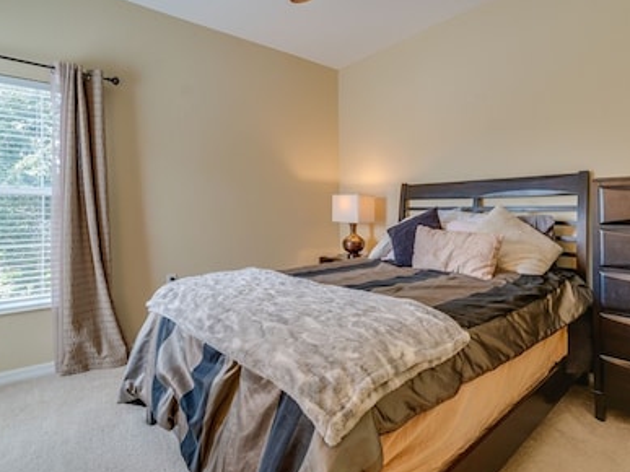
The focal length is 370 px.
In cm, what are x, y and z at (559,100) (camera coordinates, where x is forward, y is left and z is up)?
(223, -166, 92)

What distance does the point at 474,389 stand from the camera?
1.24 meters

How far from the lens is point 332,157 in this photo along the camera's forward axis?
164 inches

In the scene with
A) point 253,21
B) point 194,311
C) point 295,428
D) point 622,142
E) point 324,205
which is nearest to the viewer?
point 295,428

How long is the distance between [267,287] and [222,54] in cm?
252

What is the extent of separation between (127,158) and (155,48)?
0.92 metres

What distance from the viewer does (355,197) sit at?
11.4ft

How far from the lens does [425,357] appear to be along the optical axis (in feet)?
3.55

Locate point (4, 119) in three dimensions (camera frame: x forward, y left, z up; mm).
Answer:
(2751, 1961, 769)

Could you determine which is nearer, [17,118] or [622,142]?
[622,142]

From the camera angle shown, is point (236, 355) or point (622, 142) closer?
point (236, 355)

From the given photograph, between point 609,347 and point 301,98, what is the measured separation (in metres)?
3.38

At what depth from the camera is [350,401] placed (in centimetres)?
91

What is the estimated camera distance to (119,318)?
312 cm

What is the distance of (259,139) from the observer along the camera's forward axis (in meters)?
3.66

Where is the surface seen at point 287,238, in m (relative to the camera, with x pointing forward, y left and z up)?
(3.89, 0.23, -0.01)

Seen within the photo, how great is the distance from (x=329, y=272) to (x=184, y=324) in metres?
0.95

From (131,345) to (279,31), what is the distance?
2.85 meters

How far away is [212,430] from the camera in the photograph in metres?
1.43

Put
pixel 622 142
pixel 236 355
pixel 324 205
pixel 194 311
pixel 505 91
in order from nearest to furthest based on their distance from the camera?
pixel 236 355 < pixel 194 311 < pixel 622 142 < pixel 505 91 < pixel 324 205

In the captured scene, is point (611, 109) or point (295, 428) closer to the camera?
point (295, 428)

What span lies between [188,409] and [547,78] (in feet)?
9.22

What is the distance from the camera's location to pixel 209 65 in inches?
132
